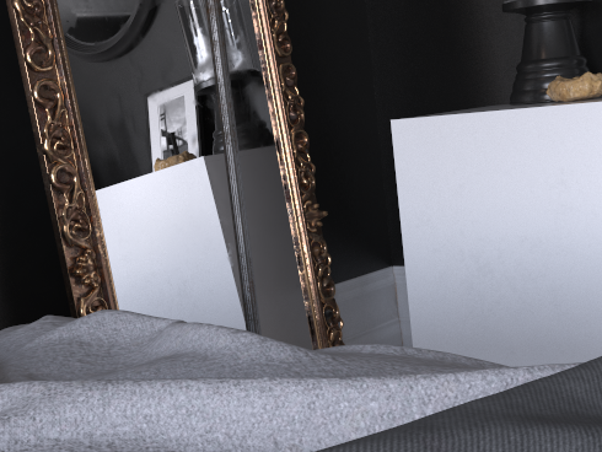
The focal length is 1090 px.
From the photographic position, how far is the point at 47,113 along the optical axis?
107 inches

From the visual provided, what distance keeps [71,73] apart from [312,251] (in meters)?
0.98

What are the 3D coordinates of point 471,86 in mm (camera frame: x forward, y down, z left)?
(3705, -472, -578)

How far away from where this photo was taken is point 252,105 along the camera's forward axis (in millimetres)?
3293

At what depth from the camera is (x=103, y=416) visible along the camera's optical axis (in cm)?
94

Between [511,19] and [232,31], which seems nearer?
[232,31]

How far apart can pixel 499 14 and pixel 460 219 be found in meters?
0.90

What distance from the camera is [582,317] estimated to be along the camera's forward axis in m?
2.84

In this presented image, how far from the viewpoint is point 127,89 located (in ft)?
9.64

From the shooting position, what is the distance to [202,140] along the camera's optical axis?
3.12m

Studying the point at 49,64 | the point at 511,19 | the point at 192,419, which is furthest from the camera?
the point at 511,19

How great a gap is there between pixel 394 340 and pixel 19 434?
123 inches

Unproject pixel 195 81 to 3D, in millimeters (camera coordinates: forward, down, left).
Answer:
(3130, -408, 297)

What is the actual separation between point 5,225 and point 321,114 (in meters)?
1.31

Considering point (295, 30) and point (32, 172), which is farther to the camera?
point (295, 30)

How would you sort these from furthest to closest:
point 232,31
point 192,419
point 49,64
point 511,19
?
point 511,19 > point 232,31 > point 49,64 > point 192,419

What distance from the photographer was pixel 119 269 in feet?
9.37

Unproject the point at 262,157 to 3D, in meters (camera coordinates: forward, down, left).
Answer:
(3.30, -0.20, 0.12)

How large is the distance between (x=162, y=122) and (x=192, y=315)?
1.76 feet

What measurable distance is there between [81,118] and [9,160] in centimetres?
21

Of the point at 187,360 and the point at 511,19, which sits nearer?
the point at 187,360

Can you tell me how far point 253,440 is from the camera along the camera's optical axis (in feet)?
3.05

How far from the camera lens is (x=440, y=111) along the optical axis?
3.80 meters
